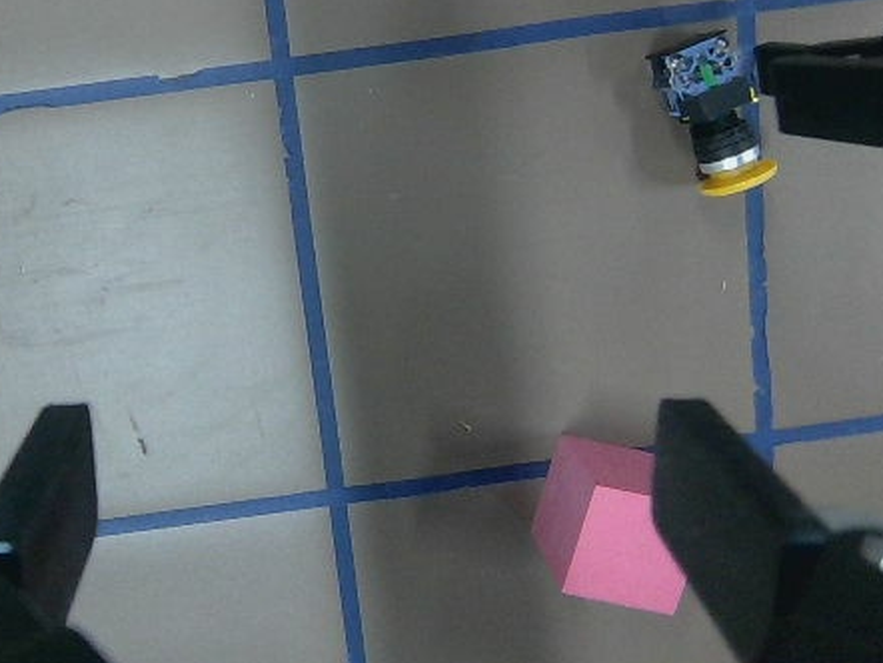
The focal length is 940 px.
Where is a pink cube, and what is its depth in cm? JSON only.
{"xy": [598, 538], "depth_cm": 46.1}
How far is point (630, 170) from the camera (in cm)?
48.9
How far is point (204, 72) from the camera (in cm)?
47.4
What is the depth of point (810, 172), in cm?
49.2
